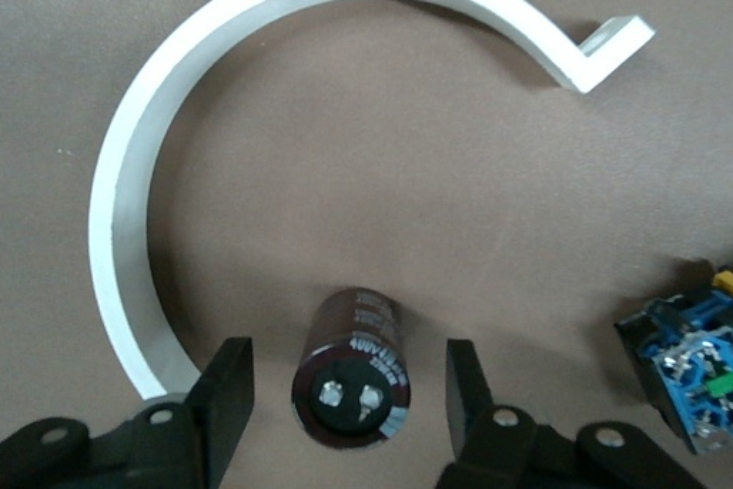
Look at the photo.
Q1. Judging by the image, how wide do you think the capacitor is? Answer in mm. No need to be exact.
A1. Roughly 28 mm

Q2. Depth reading at the capacitor? Answer in mm. No need to be exact.
A2. Roughly 138 mm

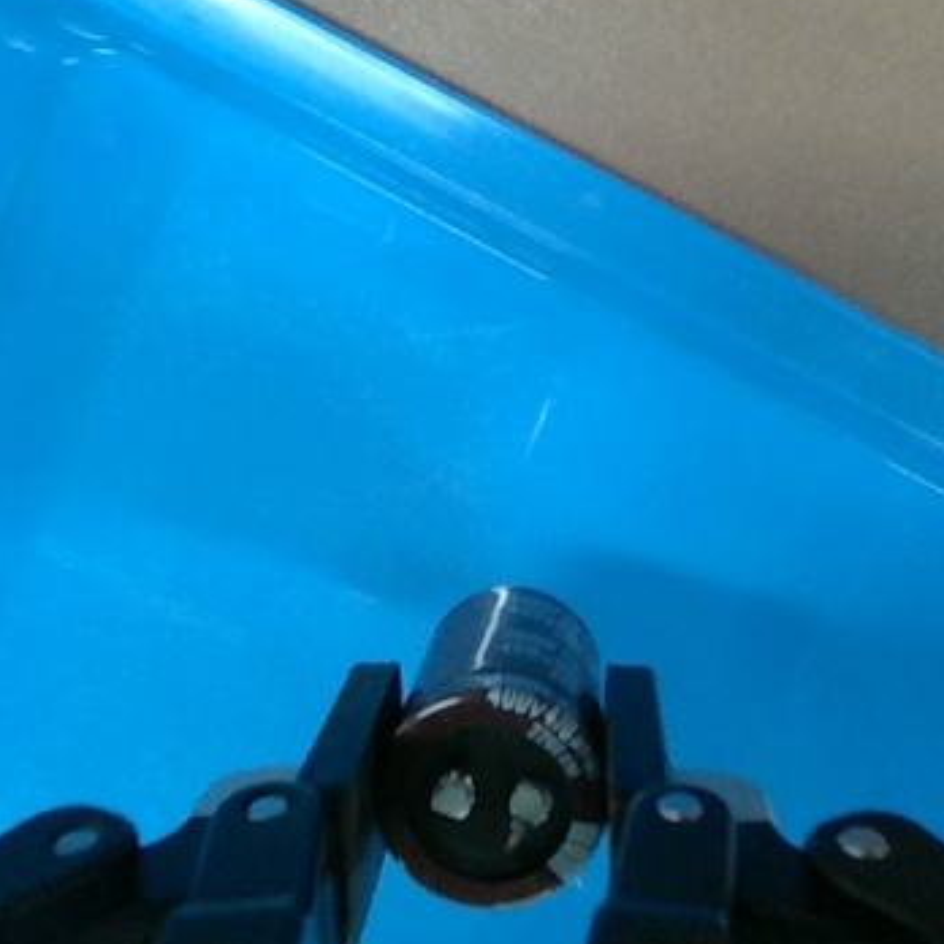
Q3. Depth reading at the capacitor? Answer in mm. No need to be exact.
A3. Roughly 134 mm

